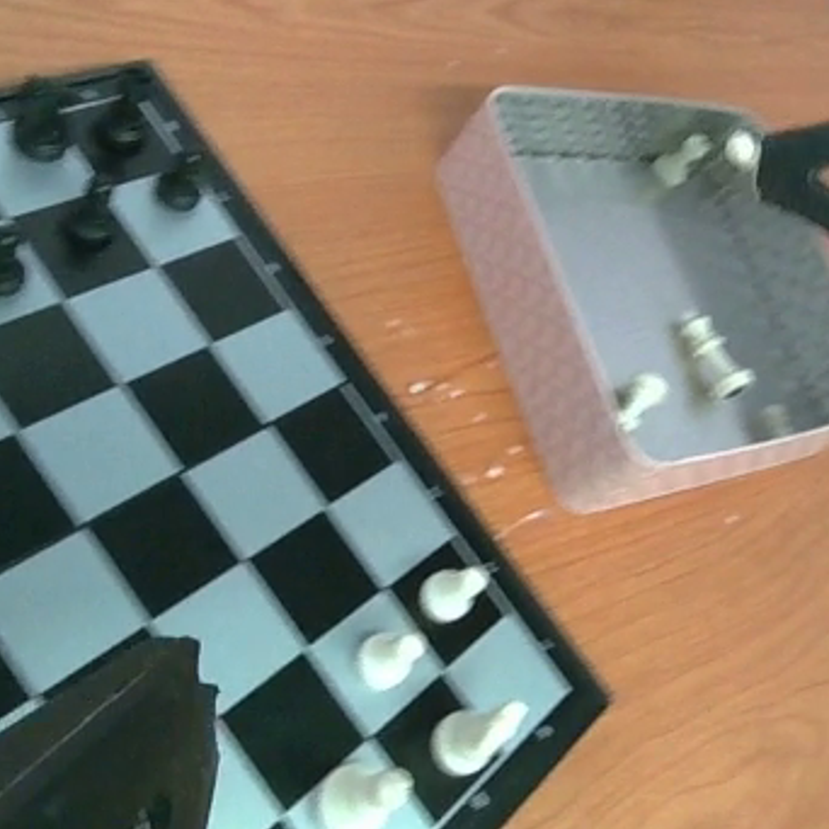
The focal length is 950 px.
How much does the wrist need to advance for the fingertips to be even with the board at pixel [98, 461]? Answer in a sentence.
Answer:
The approach-axis offset between the TCP and the board at pixel [98, 461] is 0.158 m.
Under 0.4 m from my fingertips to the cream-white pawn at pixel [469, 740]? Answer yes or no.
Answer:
yes
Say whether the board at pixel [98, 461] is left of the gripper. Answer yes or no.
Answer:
yes
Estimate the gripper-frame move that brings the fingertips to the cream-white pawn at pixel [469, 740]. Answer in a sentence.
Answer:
In the tool frame, the offset from the fingertips to the cream-white pawn at pixel [469, 740] is 0.026 m left, 0.144 m down and 0.130 m forward.
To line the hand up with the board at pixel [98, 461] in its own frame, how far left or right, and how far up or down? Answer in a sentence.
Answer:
To center the board at pixel [98, 461] on the tool axis, the gripper moves 0.132 m left and 0.068 m down.
